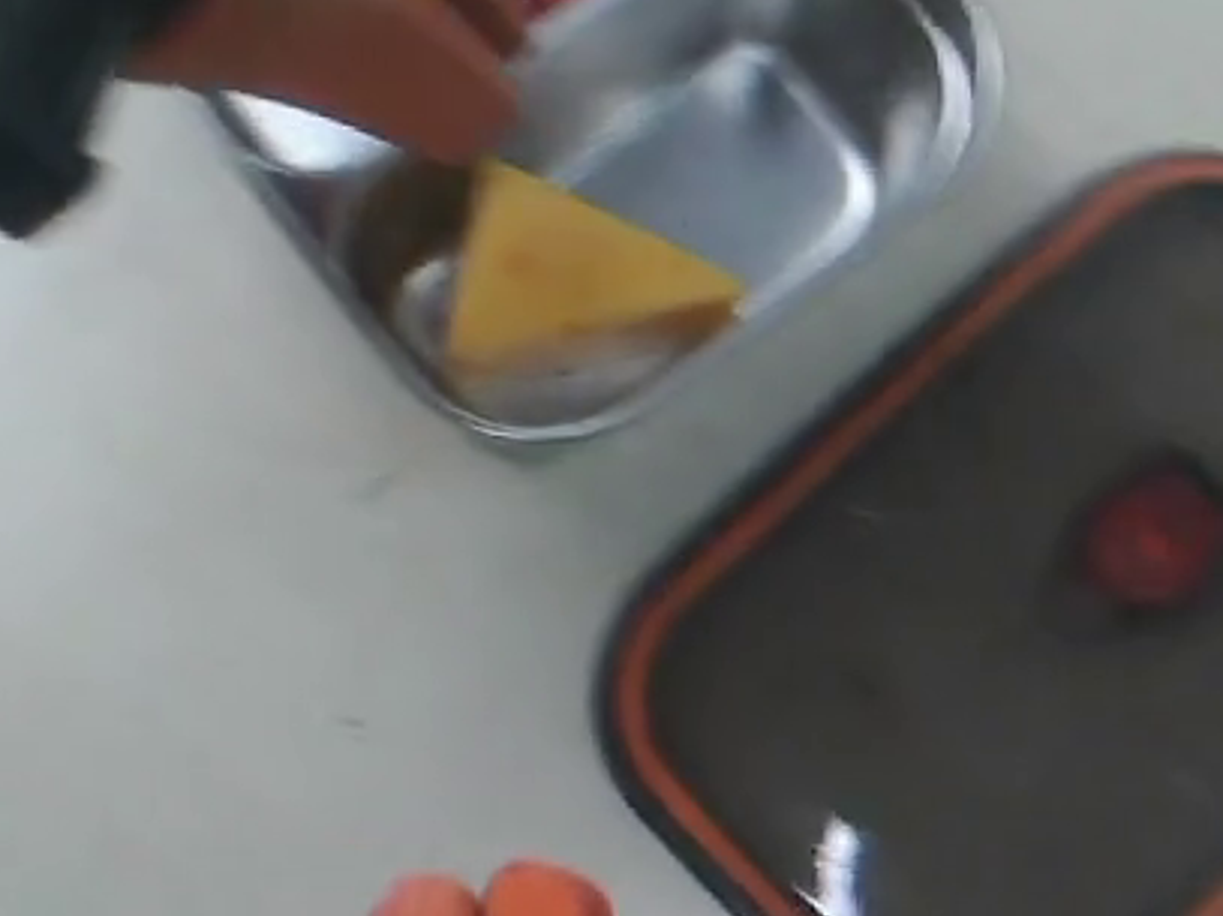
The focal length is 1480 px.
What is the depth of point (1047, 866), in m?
0.355
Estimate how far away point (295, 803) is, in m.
0.365
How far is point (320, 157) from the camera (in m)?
0.392
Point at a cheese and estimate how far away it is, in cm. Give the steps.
Pixel: (563, 277)
Edges: (460, 264), (728, 318)
Apparent size = sqrt((728 - 460)^2 + (318 - 264)^2) = 273 px
Physical size ≈ 6.6 cm
Distance from the camera = focal length * physical size / apparent size = 1480 * 6.6 / 273 = 35.8 cm
